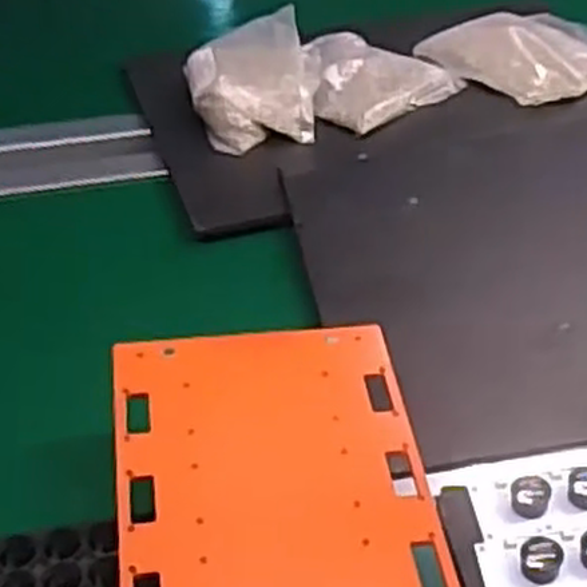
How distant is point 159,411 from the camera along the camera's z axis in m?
0.532

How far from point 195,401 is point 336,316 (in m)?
0.167

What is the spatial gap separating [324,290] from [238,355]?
14.7cm

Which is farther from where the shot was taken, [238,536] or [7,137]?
[7,137]

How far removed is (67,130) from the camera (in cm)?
97.8

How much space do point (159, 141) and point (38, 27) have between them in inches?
22.40

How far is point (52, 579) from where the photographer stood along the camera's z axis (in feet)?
1.617

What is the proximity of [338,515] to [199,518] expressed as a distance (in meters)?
0.070

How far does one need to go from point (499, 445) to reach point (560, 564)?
116 millimetres

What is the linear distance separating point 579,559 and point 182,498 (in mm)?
214

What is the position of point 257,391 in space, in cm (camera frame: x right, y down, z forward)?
(-2.0, 5.6, 54.7)

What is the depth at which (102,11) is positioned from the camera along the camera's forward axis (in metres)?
1.428

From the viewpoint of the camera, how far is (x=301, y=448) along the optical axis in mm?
515

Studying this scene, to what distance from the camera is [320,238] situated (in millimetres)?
755

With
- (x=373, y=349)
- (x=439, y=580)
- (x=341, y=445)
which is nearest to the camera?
(x=439, y=580)

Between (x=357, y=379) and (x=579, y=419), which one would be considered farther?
(x=579, y=419)

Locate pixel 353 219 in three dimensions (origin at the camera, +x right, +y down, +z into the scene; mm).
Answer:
(48, -57, 776)

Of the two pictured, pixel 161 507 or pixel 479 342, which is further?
pixel 479 342

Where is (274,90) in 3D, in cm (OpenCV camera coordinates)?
(-1.6, -18.1, 89.9)

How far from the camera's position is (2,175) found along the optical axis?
0.907 meters

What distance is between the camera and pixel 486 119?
89.2cm

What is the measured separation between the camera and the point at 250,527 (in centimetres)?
47.5

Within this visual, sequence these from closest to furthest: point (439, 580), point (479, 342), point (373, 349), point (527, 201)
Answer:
point (439, 580) → point (373, 349) → point (479, 342) → point (527, 201)
